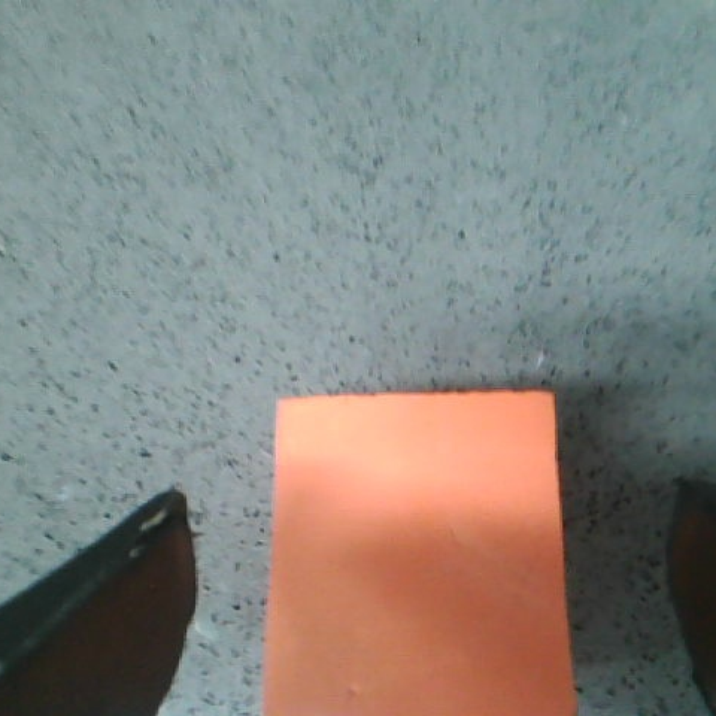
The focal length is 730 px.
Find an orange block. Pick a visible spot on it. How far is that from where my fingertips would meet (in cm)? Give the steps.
Where the fingertips would meet: at (448, 542), depth ≈ 11.7 cm
Orange block: at (419, 600), depth ≈ 14.4 cm
Forward = object depth - fingertip depth = 14.4 - 11.7 = 2.7 cm
Right of the fingertips ≈ -0.5 cm
Down from the fingertips ≈ 1.9 cm
Distance = sqrt(forward^2 + right^2 + down^2) = sqrt(2.7^2 + (-0.5)^2 + 1.9^2) = 3.3 cm
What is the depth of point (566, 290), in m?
0.23
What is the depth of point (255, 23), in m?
0.27
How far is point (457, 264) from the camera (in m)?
0.23
